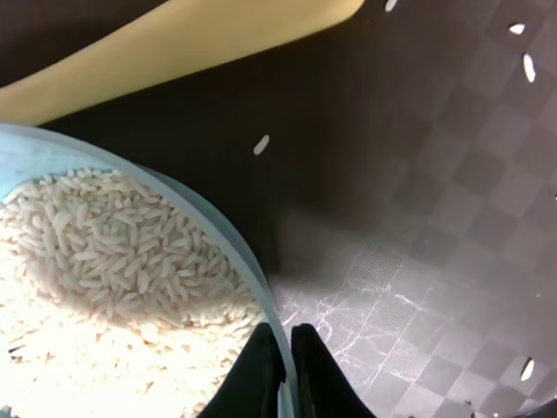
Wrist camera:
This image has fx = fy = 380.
Tell me the distance from the viewpoint to the small yellow plastic spoon at <140, 58>.
0.099 m

How far is the small yellow plastic spoon at <140, 58> away from the point at <55, 338>?
0.086 m

Give the 3D distance separating the point at <461, 376> and the point at <389, 237>.
0.055 m

Depth estimate for the point at <482, 60>, please.
0.099 m

Work out how far the point at <482, 60> is from the point at <275, 333>.
0.087 m

I'm trying to tell which is farther from the camera, the point at <275, 333> or the point at <461, 376>.
the point at <461, 376>

